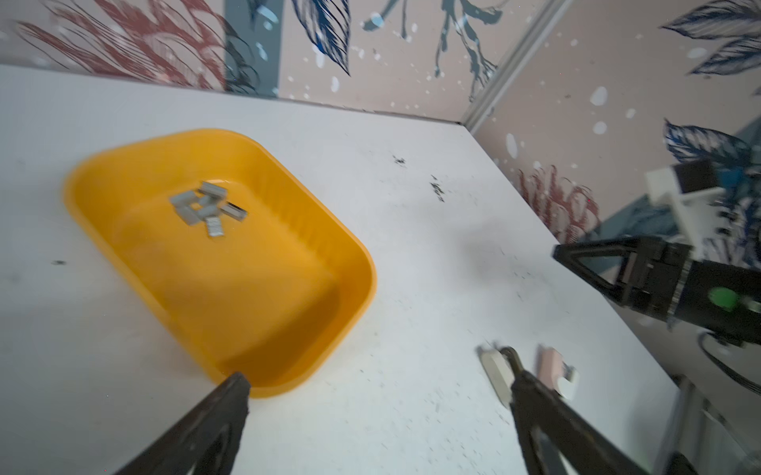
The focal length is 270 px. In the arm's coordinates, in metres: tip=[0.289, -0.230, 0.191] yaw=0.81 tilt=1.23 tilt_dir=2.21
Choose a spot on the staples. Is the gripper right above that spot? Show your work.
Staples: at (206, 208)
Going straight down, the gripper lands at: (279, 442)
Error right in the image ≈ -0.125 m
Error up in the image ≈ 0.191 m
Image right, in the arm's axes = (cos(yaw), sin(yaw)) = (cos(0.81), sin(0.81)) = (0.689, 0.724)
Image up, in the arm's axes = (-sin(yaw), cos(yaw)) = (-0.724, 0.689)
Move = error right × image right + error up × image up = -0.125 × (0.689, 0.724) + 0.191 × (-0.724, 0.689) = (-0.224, 0.041) m
Target = tip + move = (0.289, -0.230) + (-0.224, 0.041) = (0.065, -0.189) m
Distance to move = √((-0.224)² + 0.041²) = 0.228 m
Lined up (within 0.02 m)? 0.228 ≥ 0.02, so no
